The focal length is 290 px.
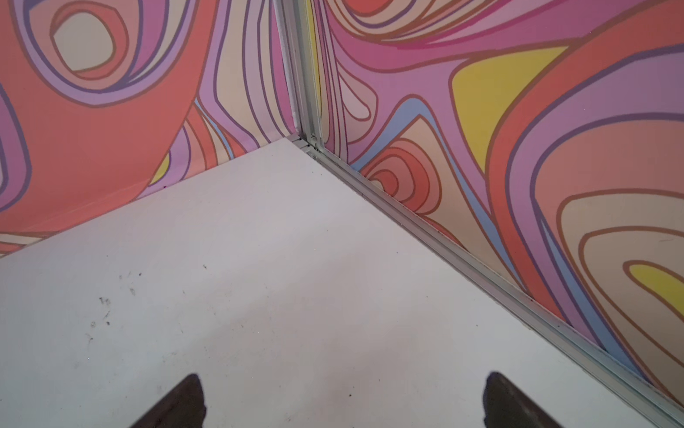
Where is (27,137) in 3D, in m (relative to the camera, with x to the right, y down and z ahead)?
(-0.382, -0.087, 0.353)

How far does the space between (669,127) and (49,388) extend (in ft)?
1.579

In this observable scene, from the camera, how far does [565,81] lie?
211 mm

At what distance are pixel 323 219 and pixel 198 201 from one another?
0.598ft

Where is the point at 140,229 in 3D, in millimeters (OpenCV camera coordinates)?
(-258, 19, 371)

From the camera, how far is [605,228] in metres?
0.227

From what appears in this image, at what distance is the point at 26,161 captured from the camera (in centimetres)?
36.0

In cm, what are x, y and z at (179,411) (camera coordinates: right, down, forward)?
(-4.5, 5.1, 7.8)

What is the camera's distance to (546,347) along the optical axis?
232mm

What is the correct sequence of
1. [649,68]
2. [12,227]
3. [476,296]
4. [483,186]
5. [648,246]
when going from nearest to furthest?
[649,68]
[648,246]
[476,296]
[483,186]
[12,227]

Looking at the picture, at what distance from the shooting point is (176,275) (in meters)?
0.315

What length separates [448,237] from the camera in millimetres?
383

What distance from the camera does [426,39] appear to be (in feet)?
0.952

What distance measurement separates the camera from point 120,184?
429 mm

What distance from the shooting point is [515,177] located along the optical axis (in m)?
0.271

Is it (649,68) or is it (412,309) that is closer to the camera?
(649,68)

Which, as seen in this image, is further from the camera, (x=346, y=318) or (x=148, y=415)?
(x=346, y=318)

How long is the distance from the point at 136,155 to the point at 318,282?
33.8 centimetres

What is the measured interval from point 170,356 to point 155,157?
0.997 ft

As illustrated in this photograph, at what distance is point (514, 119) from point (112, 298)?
41.8cm

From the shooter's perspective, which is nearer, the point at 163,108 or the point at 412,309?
the point at 412,309

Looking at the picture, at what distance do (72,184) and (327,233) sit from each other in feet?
1.177

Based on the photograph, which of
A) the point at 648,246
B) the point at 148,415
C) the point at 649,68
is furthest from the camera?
the point at 648,246
